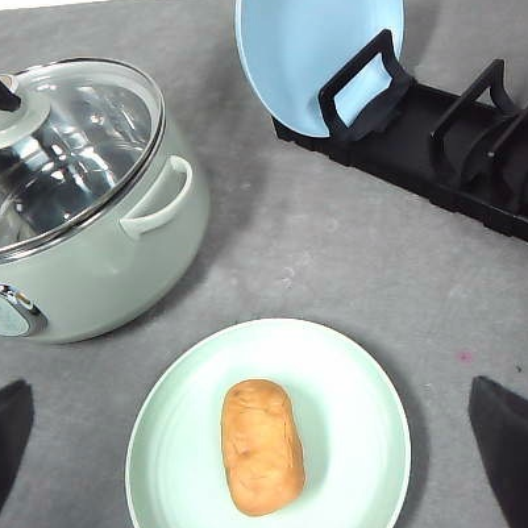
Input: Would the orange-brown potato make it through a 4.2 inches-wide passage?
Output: Yes.
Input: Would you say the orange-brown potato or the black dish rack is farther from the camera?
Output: The black dish rack.
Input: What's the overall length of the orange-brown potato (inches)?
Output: 3.4 inches.
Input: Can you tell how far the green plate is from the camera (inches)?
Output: 16.0 inches.
